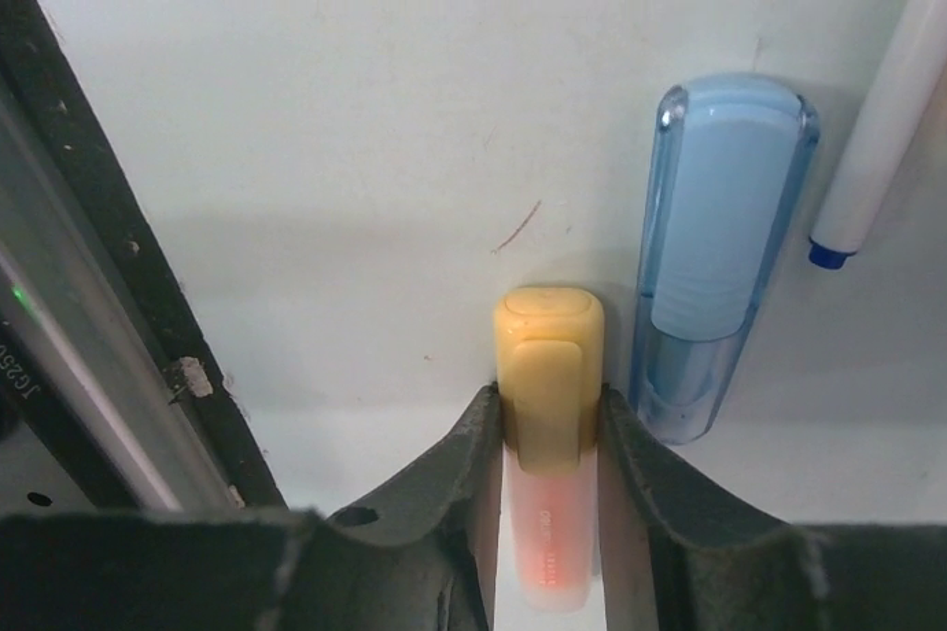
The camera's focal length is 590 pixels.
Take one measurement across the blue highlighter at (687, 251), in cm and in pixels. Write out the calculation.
Real span ≈ 2.6 cm
Opposite edges: (642, 236), (768, 278)
Apparent span = √((768 - 642)² + (278 - 236)²) = 133 px
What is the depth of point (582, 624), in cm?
22.1
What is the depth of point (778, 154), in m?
0.10
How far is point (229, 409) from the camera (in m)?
0.18
